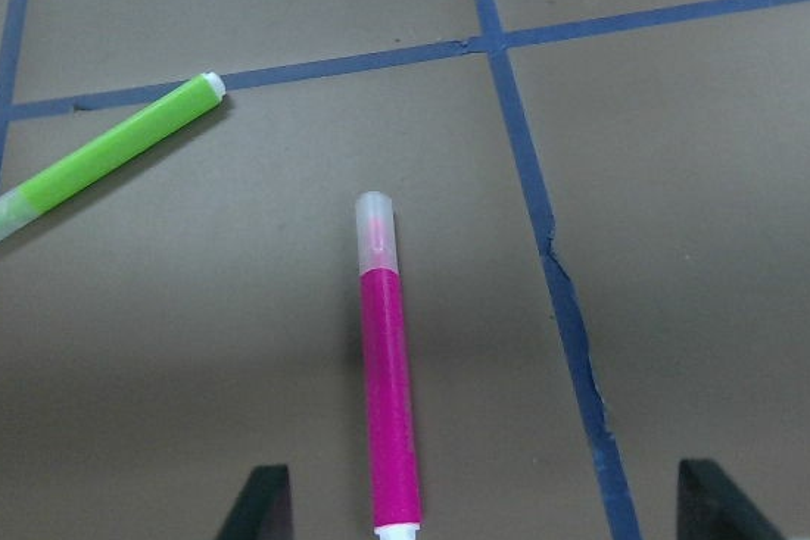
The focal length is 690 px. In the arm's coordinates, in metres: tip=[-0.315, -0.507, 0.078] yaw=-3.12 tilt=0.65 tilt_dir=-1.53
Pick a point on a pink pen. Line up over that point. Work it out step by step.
Pink pen: pixel (395, 489)
Spot straight below the gripper: (471, 534)
Gap right in the image ≈ -0.026 m
Gap up in the image ≈ 0.013 m
Image right, in the arm's axes = (cos(yaw), sin(yaw)) = (cos(-3.12), sin(-3.12)) = (-1.000, -0.022)
Image up, in the arm's axes = (-sin(yaw), cos(yaw)) = (0.022, -1.000)
Move = gap right × image right + gap up × image up = -0.026 × (-1.000, -0.022) + 0.013 × (0.022, -1.000) = (0.026, -0.012) m
Target = tip + move = (-0.315, -0.507) + (0.026, -0.012) = (-0.289, -0.519) m
Distance to move = √(0.026² + (-0.012)²) = 0.029 m
Lined up already (within 0.02 m)? 0.029 ≥ 0.02, so no
